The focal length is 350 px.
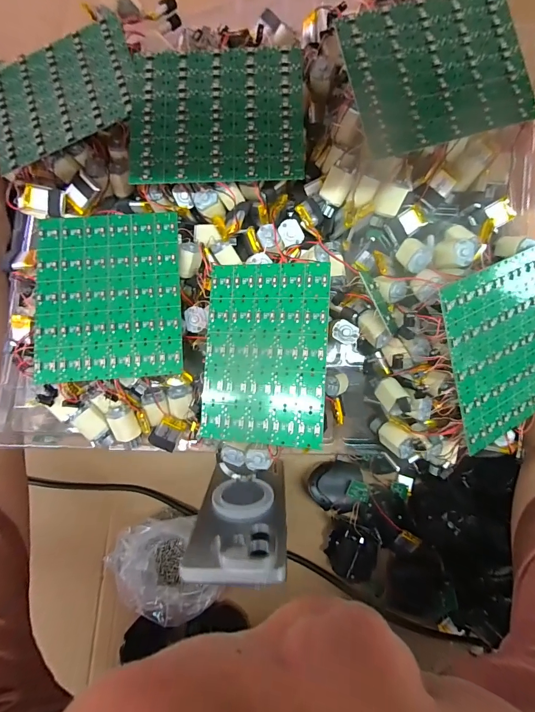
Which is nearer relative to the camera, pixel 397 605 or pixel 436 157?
pixel 436 157

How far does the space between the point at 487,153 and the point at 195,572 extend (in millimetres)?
390

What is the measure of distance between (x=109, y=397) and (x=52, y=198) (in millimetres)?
171

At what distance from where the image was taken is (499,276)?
0.812ft

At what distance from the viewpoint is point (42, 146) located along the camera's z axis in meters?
0.281

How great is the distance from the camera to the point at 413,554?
36.0 centimetres

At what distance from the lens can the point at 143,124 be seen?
26.7 centimetres

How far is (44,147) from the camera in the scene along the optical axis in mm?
281

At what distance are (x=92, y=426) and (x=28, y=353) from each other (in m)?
0.072

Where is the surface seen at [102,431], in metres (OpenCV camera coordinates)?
(-0.130, 0.060, 0.279)

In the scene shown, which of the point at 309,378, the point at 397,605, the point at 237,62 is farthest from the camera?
the point at 397,605

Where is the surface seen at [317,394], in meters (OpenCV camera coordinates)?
(0.034, 0.027, 0.241)

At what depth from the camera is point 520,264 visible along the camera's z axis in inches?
9.93

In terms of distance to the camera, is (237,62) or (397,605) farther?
(397,605)

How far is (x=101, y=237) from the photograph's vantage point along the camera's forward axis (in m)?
0.276

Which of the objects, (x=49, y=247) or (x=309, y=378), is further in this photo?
(x=49, y=247)

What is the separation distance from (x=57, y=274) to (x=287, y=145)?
7.83 inches

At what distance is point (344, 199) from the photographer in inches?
11.17

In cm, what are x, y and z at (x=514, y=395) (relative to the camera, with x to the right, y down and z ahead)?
(19.2, 3.1, 27.4)

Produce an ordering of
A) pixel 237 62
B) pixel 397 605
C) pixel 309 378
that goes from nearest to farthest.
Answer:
1. pixel 309 378
2. pixel 237 62
3. pixel 397 605

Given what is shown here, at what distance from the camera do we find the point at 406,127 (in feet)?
0.842

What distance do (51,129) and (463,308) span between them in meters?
0.344

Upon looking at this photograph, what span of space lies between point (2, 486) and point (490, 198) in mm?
476
